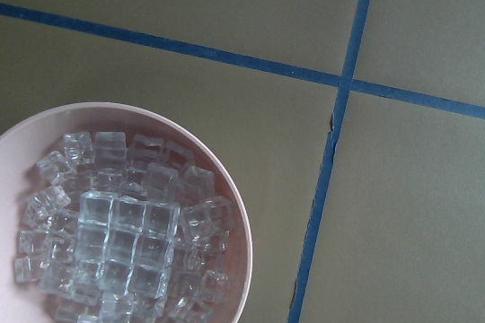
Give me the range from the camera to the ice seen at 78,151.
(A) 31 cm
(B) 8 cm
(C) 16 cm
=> A
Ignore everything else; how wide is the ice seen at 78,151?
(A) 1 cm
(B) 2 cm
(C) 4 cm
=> B
